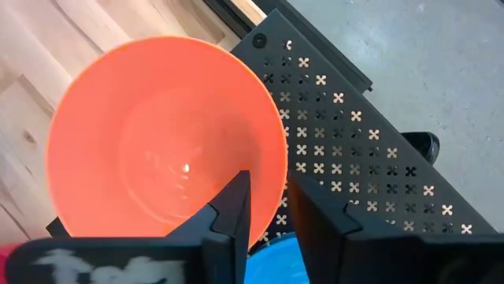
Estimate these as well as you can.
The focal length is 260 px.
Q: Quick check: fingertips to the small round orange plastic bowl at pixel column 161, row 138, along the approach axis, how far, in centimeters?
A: 5.1 centimeters along the approach axis.
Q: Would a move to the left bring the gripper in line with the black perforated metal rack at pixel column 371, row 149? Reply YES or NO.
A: NO
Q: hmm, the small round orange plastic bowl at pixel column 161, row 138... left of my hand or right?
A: Left, that's it.
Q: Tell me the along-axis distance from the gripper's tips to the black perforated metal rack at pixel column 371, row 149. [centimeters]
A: Around 5.3 centimeters to go.
